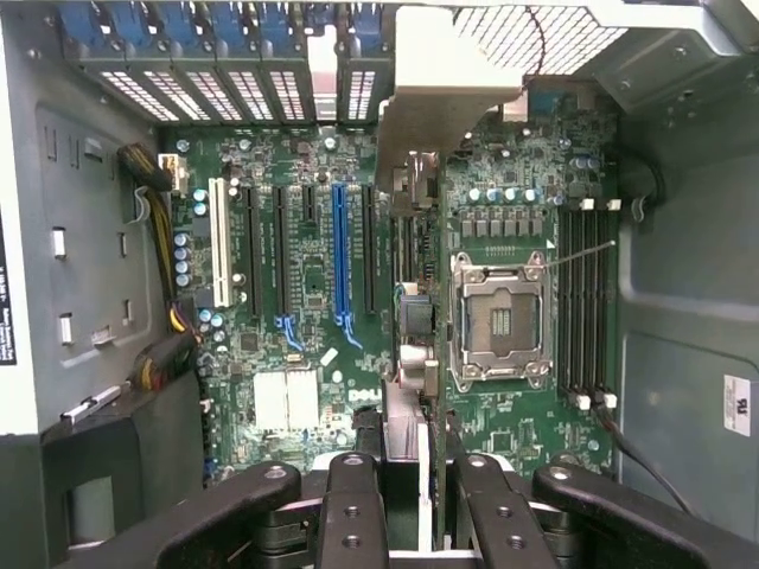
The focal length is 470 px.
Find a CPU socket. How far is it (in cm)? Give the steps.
Position in the image: (499, 302)
Opposite edges: (499, 266), (501, 379)
Size in the image = sqrt((501 - 499)**2 + (379 - 266)**2) = 113 px
True size ~ 8.3 cm
Depth = focal length * true size / size in the image = 470 * 8.3 / 113 = 34.5 cm
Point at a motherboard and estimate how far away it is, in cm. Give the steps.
Position in the image: (288, 260)
Opposite edges: (192, 305), (568, 281)
Size in the image = sqrt((568 - 192)**2 + (305 - 281)**2) = 377 px
True size ~ 27.0 cm
Depth = focal length * true size / size in the image = 470 * 27.0 / 377 = 33.7 cm
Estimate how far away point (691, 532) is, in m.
0.08
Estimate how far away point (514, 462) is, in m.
0.35
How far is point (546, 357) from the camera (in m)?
0.35
